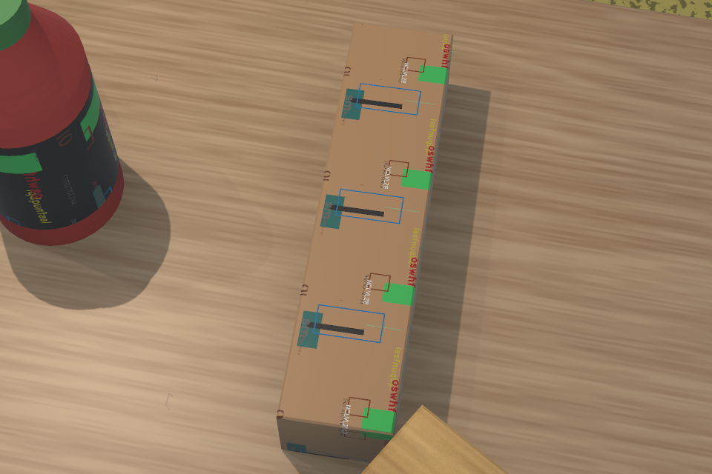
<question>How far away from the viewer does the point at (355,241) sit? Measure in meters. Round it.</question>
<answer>I'd estimate 0.52 metres.</answer>
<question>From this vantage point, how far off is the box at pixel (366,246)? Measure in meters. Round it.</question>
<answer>I'd estimate 0.52 metres.</answer>
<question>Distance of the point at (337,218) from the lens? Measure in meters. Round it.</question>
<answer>The point at (337,218) sits about 0.53 metres away.</answer>
